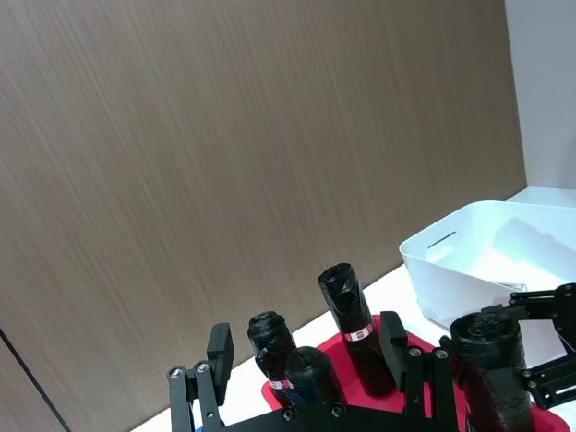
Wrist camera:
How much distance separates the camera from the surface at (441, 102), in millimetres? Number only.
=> 699
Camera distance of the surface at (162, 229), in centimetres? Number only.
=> 50.6
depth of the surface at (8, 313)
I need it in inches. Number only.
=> 17.3
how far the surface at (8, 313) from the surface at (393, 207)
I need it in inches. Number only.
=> 23.8
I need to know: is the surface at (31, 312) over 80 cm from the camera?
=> No.
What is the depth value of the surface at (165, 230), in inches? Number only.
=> 20.0
